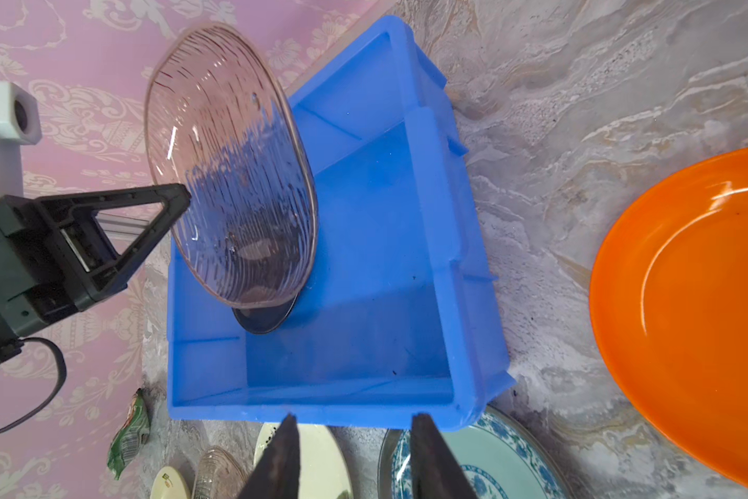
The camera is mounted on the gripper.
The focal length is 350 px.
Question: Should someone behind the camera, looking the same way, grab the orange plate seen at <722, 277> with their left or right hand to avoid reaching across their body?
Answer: Right.

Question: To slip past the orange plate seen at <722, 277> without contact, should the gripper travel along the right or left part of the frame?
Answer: Left.

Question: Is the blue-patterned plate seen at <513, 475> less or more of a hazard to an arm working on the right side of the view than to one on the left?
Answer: More.

